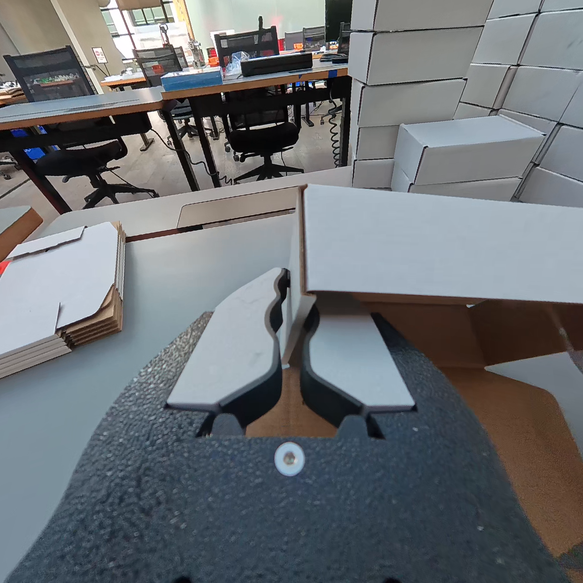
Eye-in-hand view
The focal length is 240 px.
Pixel (543, 154) is at a depth of 36.4 cm.
The box at (441, 243) is at a depth of 8.9 cm.
The grey table at (195, 284) is at a depth of 33.7 cm.
